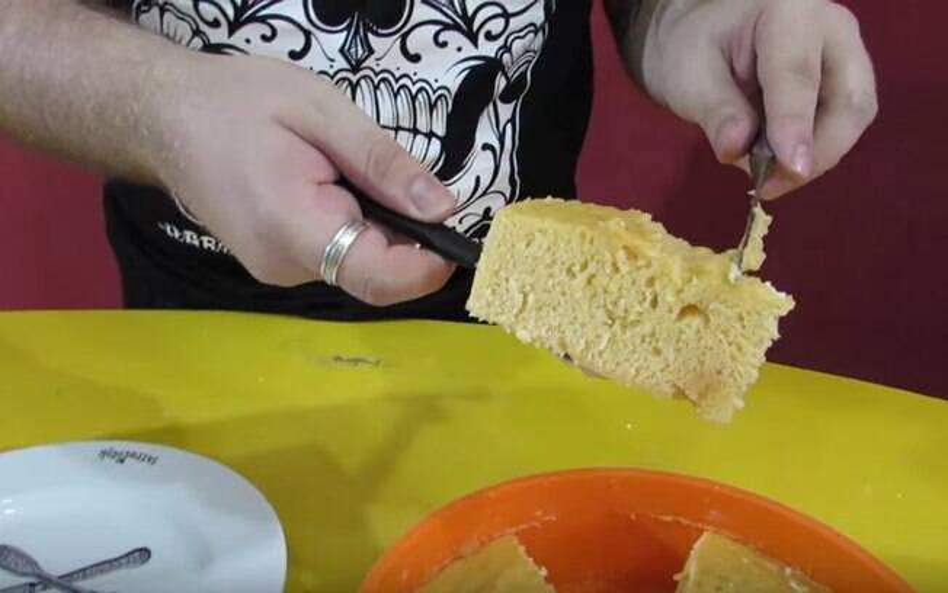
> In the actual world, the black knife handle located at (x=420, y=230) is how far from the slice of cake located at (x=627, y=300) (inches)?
Around 2.7 inches
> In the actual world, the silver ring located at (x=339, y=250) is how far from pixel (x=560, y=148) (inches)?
Around 12.0 inches
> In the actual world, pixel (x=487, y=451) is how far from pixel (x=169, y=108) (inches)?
Around 6.9 inches
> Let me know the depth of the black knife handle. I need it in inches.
Around 24.0 inches
